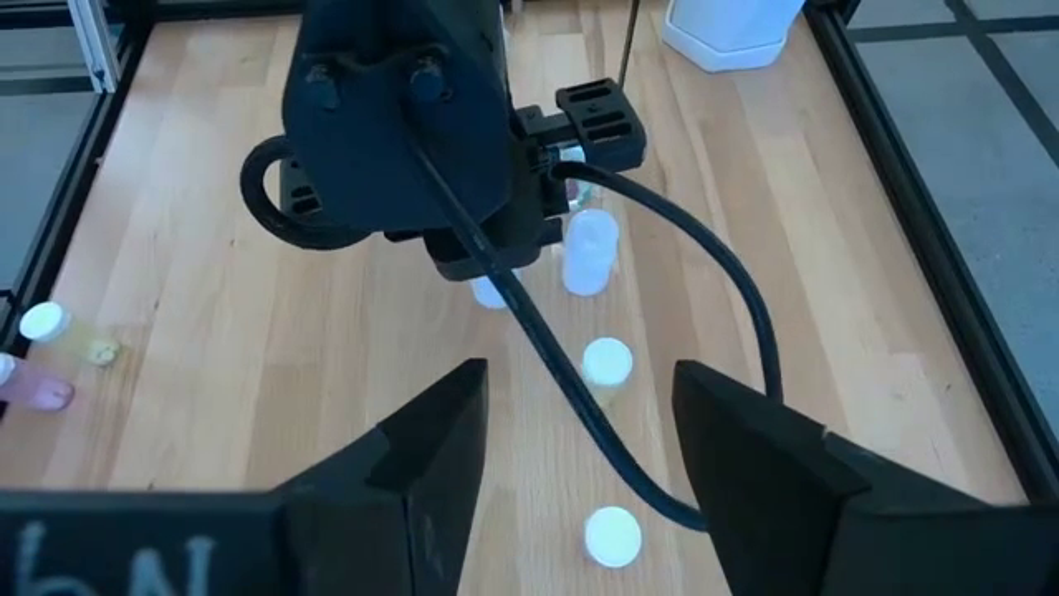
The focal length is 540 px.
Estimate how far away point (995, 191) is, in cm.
147.1
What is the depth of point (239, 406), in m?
0.390
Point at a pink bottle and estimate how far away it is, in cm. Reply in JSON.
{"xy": [35, 389], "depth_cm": 36.9}
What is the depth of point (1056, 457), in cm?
34.5
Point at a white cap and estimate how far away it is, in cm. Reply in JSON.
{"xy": [613, 528], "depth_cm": 25.0}
